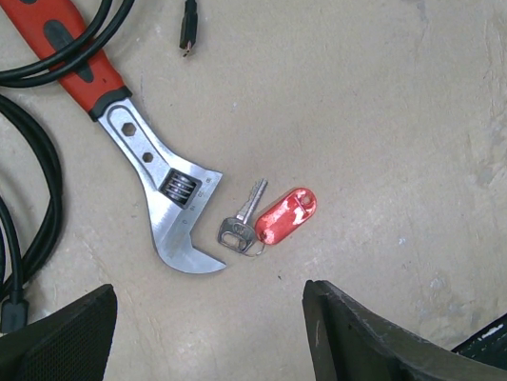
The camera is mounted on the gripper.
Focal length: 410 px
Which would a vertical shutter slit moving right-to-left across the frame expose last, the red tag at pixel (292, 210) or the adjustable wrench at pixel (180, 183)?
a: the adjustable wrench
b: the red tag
a
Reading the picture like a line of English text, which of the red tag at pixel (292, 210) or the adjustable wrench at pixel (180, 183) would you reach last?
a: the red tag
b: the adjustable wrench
a
